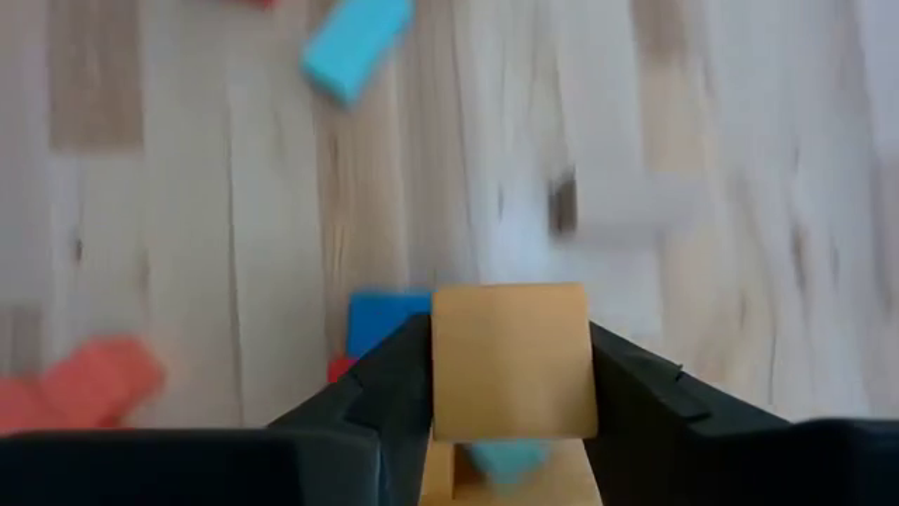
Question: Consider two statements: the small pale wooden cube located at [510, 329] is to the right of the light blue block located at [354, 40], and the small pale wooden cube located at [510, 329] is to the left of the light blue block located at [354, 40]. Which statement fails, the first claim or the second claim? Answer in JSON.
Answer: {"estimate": "the second claim"}

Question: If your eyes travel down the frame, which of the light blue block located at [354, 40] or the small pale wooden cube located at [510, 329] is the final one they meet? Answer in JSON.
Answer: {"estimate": "the small pale wooden cube"}

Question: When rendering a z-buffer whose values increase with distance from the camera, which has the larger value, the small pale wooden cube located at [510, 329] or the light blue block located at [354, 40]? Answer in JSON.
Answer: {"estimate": "the light blue block"}

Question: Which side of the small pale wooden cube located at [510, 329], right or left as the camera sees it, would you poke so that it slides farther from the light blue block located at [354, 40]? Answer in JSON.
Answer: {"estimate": "left"}

